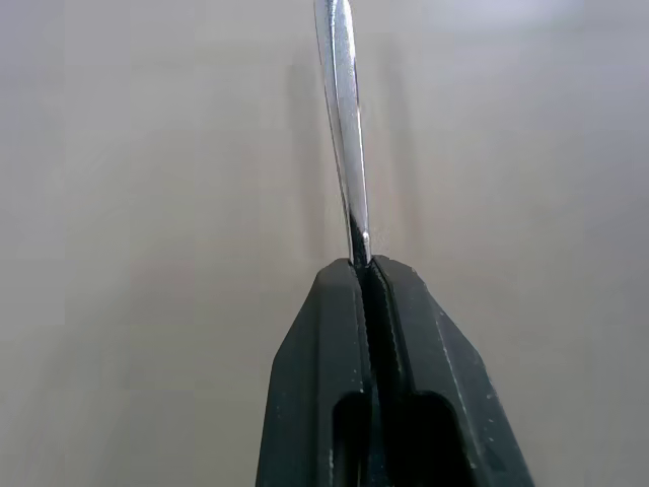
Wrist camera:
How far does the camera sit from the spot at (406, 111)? 155 millimetres
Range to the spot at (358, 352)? 63 millimetres
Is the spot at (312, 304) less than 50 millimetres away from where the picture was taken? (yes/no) no
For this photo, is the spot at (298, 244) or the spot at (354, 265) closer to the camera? the spot at (354, 265)
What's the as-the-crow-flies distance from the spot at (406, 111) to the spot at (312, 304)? 106 millimetres
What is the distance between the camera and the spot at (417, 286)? 76 millimetres
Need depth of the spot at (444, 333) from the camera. 67 millimetres
